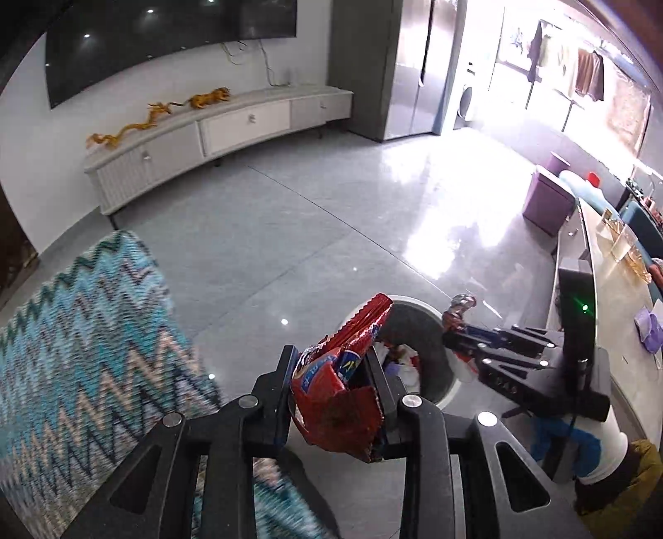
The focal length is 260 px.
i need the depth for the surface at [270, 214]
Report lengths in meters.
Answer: 1.055 meters
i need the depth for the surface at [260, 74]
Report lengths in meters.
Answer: 1.196 meters
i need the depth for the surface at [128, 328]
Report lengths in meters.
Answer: 0.199 meters
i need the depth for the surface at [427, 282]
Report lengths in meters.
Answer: 0.869 meters
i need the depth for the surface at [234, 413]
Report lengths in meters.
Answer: 0.070 meters
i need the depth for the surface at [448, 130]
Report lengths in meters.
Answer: 2.146 meters
